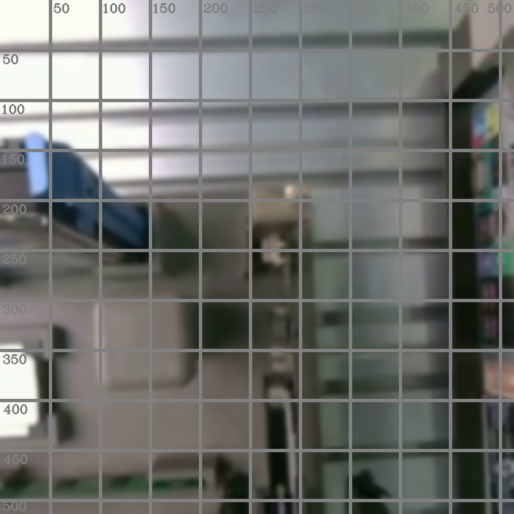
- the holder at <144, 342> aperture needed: 30 millimetres
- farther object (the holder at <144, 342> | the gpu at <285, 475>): the gpu
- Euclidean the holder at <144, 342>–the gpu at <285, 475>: 100 millimetres
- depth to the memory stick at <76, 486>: 283 millimetres
